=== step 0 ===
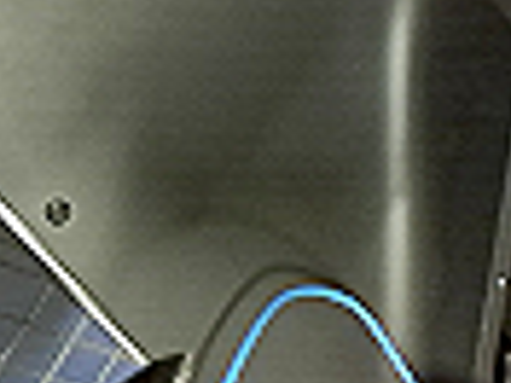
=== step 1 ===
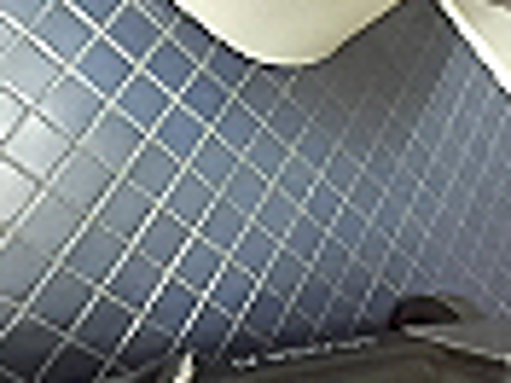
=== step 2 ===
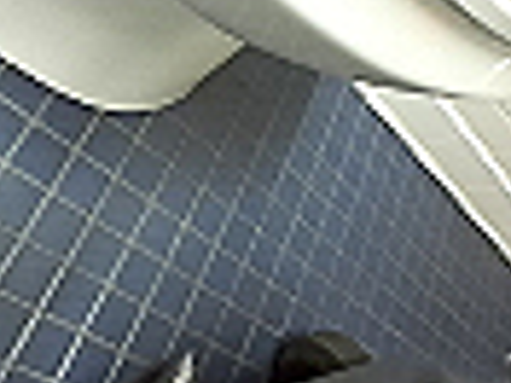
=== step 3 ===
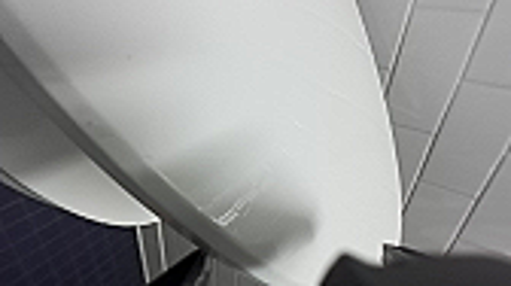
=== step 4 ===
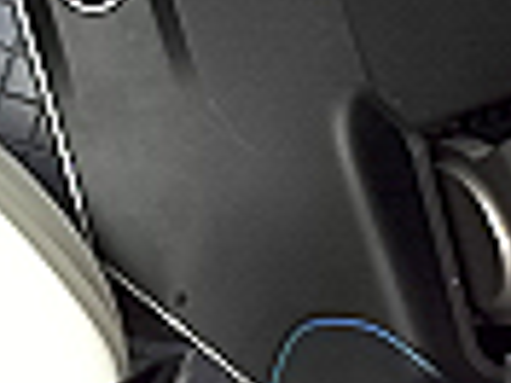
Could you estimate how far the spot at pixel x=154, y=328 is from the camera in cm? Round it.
37 cm, roughly.
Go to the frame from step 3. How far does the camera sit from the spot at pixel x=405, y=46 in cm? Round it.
Estimated at 33 cm.
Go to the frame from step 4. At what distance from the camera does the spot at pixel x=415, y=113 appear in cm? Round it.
Around 42 cm.
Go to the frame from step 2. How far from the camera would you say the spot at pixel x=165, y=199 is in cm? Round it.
That's 62 cm.
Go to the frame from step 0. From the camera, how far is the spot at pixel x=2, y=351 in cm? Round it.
54 cm from the camera.
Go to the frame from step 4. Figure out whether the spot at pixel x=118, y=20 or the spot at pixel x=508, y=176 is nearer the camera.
That would be the spot at pixel x=508, y=176.
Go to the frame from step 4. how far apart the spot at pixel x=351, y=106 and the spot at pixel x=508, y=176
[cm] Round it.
About 12 cm.
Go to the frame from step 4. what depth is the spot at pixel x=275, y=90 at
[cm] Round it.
Around 38 cm.
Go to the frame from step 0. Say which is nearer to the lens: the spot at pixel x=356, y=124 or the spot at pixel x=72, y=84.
The spot at pixel x=72, y=84 is nearer the lens.
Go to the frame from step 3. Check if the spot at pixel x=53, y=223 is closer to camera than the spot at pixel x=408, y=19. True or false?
false
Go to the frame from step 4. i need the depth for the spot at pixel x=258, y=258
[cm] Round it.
36 cm from the camera.
